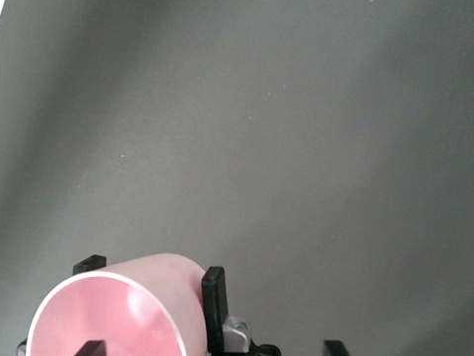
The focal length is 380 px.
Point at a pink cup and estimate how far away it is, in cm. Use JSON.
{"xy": [138, 305], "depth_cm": 22.9}
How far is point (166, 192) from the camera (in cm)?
61.0
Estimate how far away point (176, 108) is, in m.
0.550
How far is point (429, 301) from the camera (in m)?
0.617
